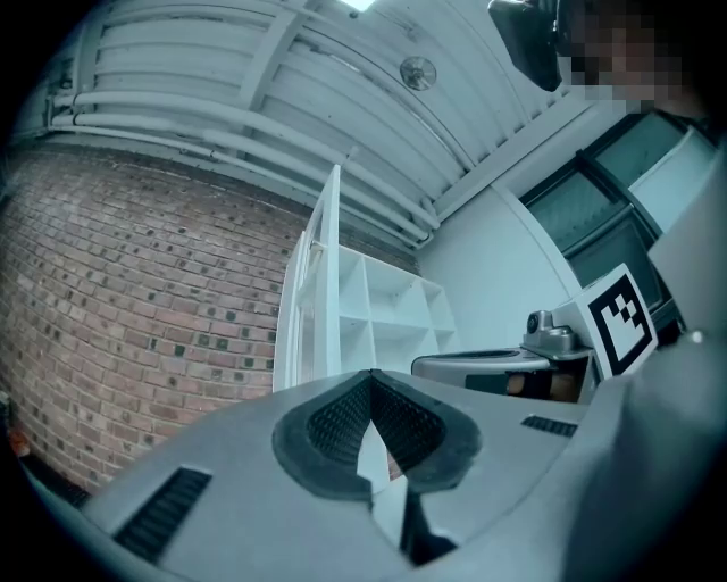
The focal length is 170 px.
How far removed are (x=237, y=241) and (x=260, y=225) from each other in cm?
17.8

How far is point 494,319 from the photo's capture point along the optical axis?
1.057m

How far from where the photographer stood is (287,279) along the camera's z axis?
25.24 inches

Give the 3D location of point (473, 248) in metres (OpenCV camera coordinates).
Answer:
(0.915, -0.350, 1.311)

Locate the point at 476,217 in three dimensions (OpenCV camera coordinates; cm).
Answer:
(98.9, -64.2, 131.9)

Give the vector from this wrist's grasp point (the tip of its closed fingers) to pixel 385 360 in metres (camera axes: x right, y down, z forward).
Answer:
(0.095, 0.328, 0.757)

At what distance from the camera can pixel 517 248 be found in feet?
3.297

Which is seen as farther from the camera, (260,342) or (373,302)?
(373,302)

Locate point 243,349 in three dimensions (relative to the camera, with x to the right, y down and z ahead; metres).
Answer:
(-0.480, 0.237, 0.569)

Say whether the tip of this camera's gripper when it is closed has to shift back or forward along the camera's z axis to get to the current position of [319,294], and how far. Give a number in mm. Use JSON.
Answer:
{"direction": "forward", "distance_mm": 135}

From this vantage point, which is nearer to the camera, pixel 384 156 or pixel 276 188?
pixel 276 188

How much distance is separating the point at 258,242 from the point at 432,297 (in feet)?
3.740

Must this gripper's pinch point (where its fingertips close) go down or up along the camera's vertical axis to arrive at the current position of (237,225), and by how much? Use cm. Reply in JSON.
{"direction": "up", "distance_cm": 39.6}

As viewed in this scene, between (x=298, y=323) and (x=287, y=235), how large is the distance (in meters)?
0.722

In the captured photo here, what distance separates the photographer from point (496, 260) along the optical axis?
1126mm

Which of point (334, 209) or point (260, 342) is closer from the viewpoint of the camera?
point (334, 209)

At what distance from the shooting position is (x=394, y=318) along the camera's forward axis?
1.047 m

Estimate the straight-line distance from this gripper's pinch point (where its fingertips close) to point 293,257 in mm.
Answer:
630

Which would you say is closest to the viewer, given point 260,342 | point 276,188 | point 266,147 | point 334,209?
point 334,209

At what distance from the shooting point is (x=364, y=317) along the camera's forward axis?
0.608 meters

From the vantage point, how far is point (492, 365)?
0.088 meters

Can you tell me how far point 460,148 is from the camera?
111.2 cm

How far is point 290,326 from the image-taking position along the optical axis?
0.436m

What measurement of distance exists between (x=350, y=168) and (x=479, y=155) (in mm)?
1248

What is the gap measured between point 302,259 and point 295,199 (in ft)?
2.856

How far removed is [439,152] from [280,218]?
1392mm

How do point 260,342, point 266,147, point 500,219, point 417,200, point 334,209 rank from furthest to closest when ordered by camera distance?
1. point 417,200
2. point 500,219
3. point 266,147
4. point 260,342
5. point 334,209
